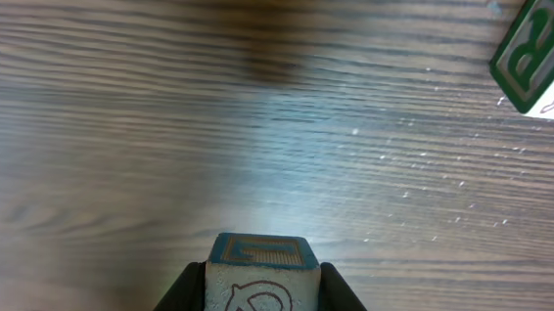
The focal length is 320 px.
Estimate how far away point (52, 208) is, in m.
0.213
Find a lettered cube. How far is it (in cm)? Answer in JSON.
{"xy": [263, 271], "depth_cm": 8.1}
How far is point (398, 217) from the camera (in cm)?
17.2
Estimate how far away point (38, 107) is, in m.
0.154
